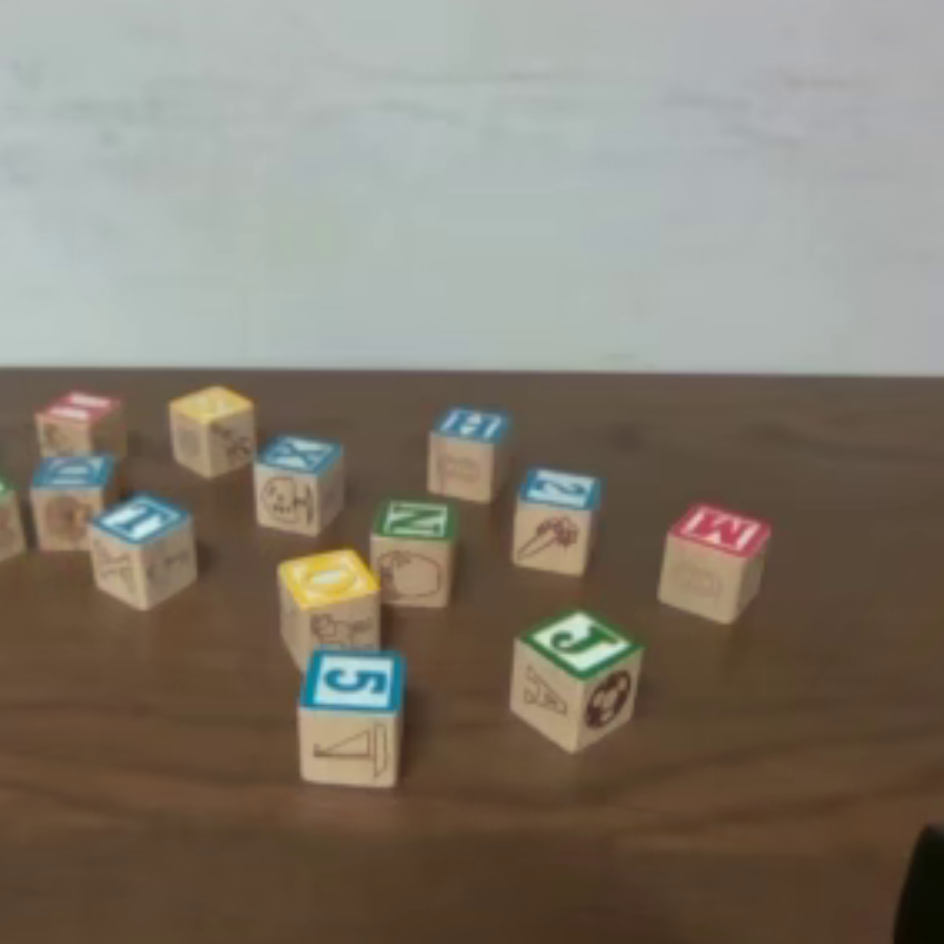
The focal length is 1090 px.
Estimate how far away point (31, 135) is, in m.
0.57
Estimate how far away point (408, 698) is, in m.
0.38
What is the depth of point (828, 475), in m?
0.50
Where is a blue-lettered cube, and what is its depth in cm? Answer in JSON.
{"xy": [298, 472], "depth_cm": 45.4}
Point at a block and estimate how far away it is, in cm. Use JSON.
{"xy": [582, 662], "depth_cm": 34.1}
